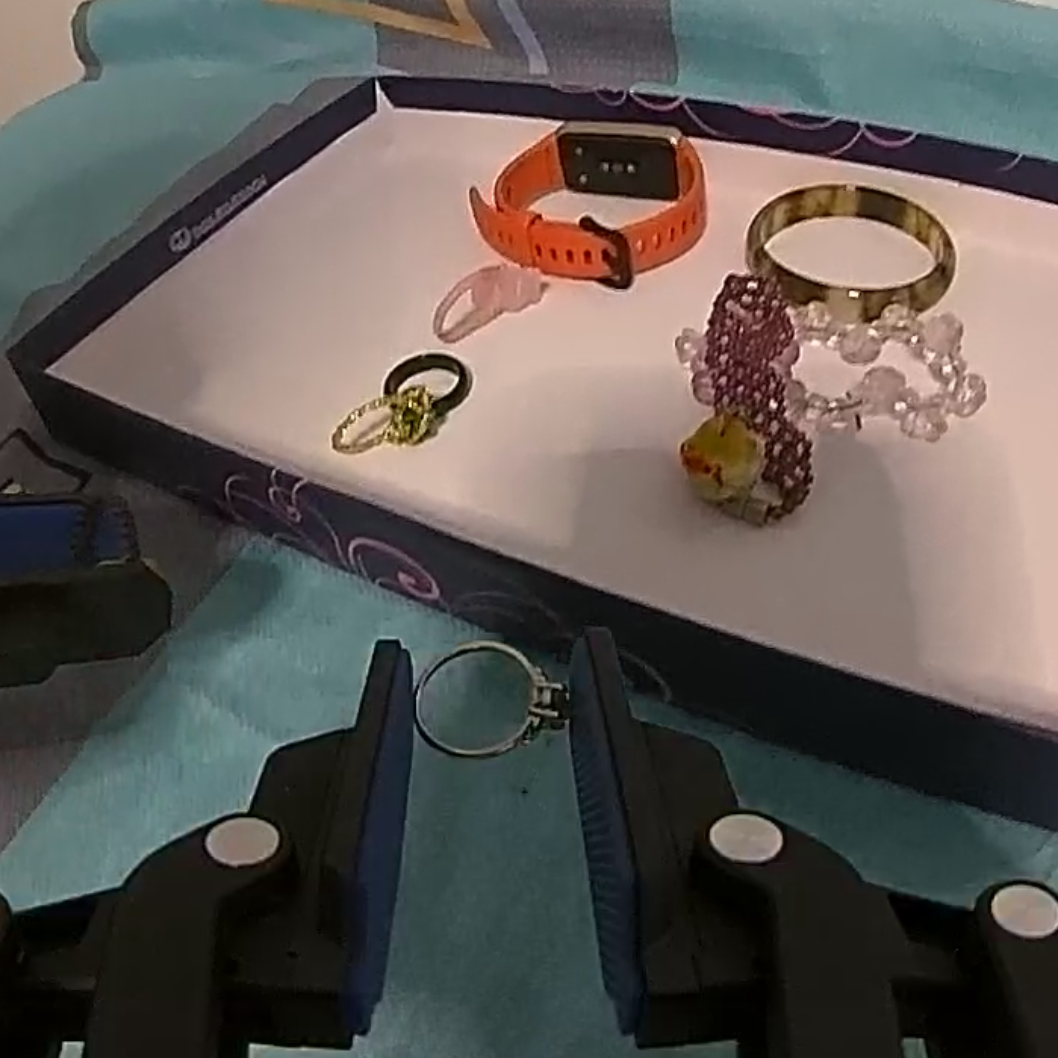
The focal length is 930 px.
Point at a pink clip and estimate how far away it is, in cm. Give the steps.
Pixel: (500, 289)
Edges: (433, 323), (533, 272)
Span in pixels = √((533 - 433)² + (323 - 272)²) = 112 px
True span ≈ 3.2 cm
Depth = focal length × true span / span in pixels = 930 × 3.2 / 112 = 26.6 cm
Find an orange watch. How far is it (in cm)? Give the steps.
Pixel: (594, 159)
Edges: (471, 202), (705, 210)
Span in pixels = √((705 - 471)² + (210 - 202)²) = 234 px
True span ≈ 7.2 cm
Depth = focal length × true span / span in pixels = 930 × 7.2 / 234 = 28.6 cm
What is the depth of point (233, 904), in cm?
7.2
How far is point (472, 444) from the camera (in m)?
0.227
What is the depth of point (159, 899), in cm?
7.0
